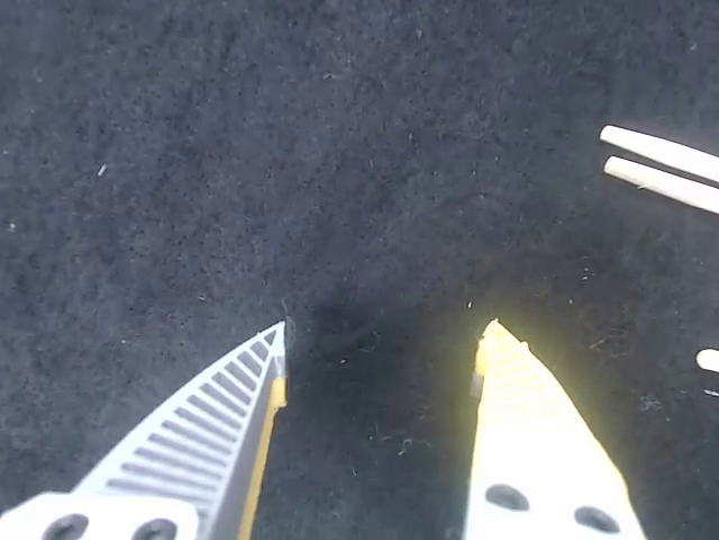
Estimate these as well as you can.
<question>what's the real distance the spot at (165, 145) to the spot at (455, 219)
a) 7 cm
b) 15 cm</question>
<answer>a</answer>
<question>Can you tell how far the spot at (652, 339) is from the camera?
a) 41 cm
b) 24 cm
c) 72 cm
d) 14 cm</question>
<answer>d</answer>
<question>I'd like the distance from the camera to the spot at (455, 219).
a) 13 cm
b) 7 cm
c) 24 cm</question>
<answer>a</answer>
